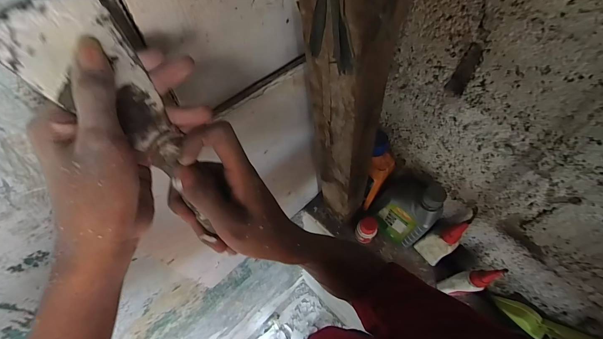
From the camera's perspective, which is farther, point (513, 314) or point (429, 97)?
point (513, 314)

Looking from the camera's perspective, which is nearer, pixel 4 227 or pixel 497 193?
pixel 4 227

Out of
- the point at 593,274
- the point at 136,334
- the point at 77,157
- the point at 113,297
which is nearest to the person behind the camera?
the point at 77,157

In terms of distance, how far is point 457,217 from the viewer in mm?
533

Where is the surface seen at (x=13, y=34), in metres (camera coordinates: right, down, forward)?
(-0.149, -0.070, 0.160)

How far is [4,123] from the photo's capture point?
0.19 meters

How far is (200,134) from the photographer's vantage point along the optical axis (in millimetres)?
213

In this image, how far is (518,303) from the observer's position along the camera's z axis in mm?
547

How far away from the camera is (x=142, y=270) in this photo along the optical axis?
0.40 m

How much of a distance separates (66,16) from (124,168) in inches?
3.44

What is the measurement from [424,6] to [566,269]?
40.5 centimetres

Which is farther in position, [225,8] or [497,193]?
[497,193]

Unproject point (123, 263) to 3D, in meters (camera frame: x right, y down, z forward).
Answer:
(-0.120, 0.063, 0.207)

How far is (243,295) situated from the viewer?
84.7 cm

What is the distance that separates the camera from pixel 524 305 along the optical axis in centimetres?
54.0

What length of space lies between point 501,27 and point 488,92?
0.07 meters

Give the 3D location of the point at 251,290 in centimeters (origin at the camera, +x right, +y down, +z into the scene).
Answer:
(-14.3, 34.5, 87.3)

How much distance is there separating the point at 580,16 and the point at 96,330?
435 mm

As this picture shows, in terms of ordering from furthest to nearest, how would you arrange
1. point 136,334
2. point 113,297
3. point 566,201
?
point 136,334 → point 566,201 → point 113,297

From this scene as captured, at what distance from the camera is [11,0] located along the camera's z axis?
0.511ft

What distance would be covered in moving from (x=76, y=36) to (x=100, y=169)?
0.250 feet

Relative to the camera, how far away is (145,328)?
0.54m

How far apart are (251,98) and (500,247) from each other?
0.47 meters
